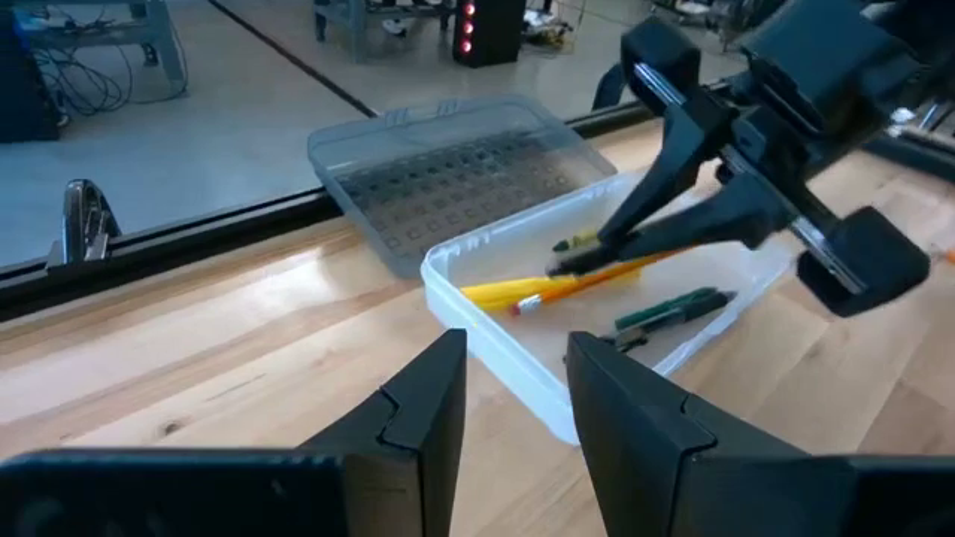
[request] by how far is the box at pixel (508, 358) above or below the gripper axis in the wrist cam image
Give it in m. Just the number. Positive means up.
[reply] -0.065
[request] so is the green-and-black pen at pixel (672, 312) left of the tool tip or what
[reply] No
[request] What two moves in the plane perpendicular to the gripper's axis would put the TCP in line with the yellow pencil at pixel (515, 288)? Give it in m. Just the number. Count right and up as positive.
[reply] 0.010, -0.051
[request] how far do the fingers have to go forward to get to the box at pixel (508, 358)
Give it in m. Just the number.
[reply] 0.111
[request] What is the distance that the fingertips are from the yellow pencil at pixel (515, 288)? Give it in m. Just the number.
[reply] 0.178
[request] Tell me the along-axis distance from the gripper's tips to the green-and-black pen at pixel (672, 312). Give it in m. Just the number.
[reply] 0.176
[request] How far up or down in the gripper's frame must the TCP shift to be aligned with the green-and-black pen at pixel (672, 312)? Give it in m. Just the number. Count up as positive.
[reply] -0.069
